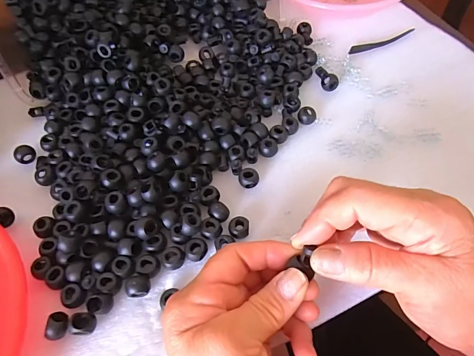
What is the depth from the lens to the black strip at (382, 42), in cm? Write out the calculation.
Edges: (348, 51), (414, 31)
True span across the view ≈ 7.8 cm
Span in the image = sqrt((414 - 348)^2 + (51 - 31)^2) = 69 px
Focal length ≈ 350 px
Depth = focal length * true span / span in the image = 350 * 7.8 / 69 = 39.6 cm
